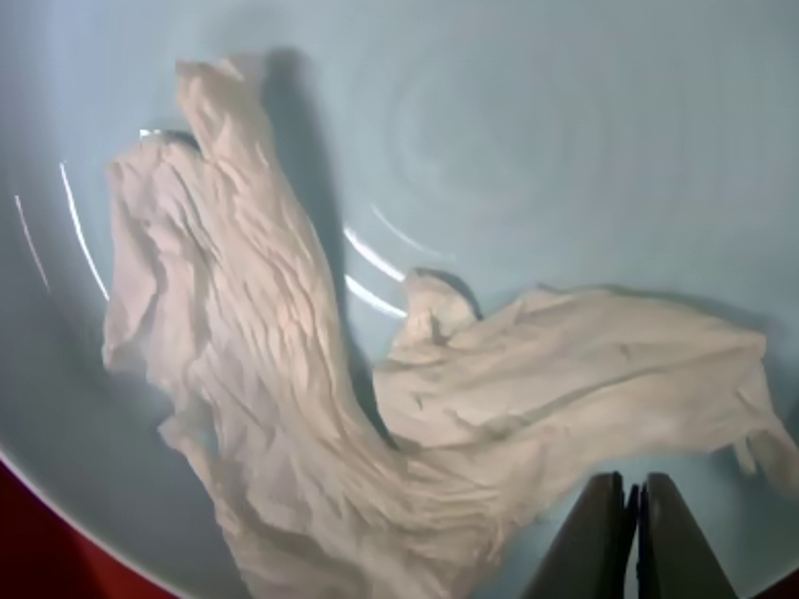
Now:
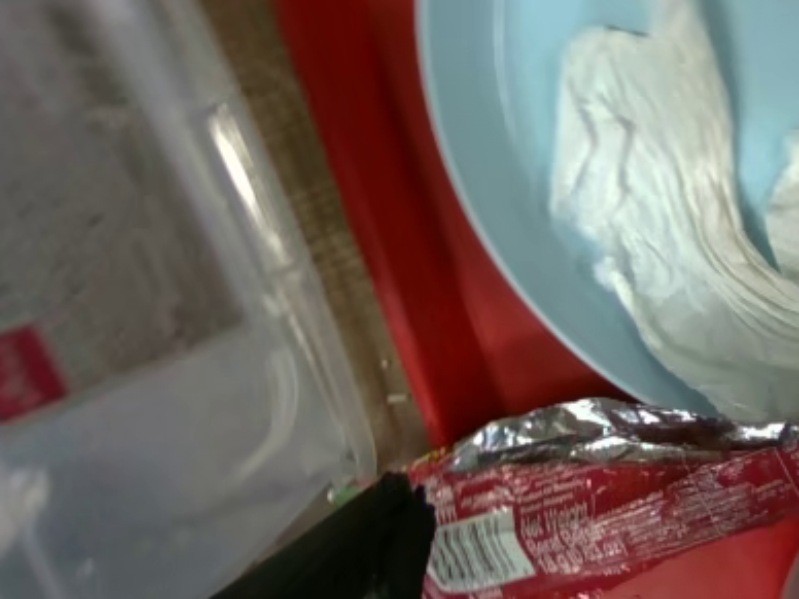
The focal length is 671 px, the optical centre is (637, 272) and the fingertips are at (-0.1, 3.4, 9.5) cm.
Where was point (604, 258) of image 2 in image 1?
[171, 421]
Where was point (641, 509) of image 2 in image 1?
out of view
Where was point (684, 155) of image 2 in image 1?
[264, 301]
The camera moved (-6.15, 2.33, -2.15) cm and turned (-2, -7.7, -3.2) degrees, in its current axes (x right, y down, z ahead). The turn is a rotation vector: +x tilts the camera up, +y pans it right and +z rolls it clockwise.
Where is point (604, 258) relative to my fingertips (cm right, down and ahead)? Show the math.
In image 1: (171, 421)
Lens distortion: small
Corrected for the turn = (171, 421) rotated by (2, 7.7, 3.2) degrees = (290, 364)
Shift in x = 290 - 604 = -314 px
Pixels from centre = 290 - 637 = -347 px
Depth = (focal length * move right - pixels from centre * move ahead) / shift = (671 * (-6.15) - (-347) * (-2.15)) / (-314) = (-4126.65 - 746.05) / (-314) = -4872.7 / (-314) = 15.5 cm
Right of the camera = (x - centre x) * depth / focal length = (604 - 637) * 15.5 / 671 = -0.8 cm
Down from the camera = (y - centre y) * depth / focal length = (258 - 272) * 15.5 / 671 = -0.3 cm
From the fingertips = (right, down, depth) - fingertips = (-0.8, -0.3, 15.5) - (-0.1, 3.4, 9.5) = (-0.7, -3.7, 6.0) cm
If I closed now, would that point be between the fingertips? no
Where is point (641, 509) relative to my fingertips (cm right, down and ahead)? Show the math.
In image 1: out of view, so can't triangulate
Depth by eye ~ 14.0 cm
Right of the camera = (x - centre x) * depth / focal length = (641 - 637) * 14.0 / 671 = 0.1 cm
Down from the camera = (y - centre y) * depth / focal length = (509 - 272) * 14.0 / 671 = 4.9 cm
From the fingertips = (right, down, depth) - fingertips = (0.1, 4.9, 14.0) - (-0.1, 3.4, 9.5) = (0.2, 1.5, 4.5) cm
If I closed now, would that point be between the fingertips? no
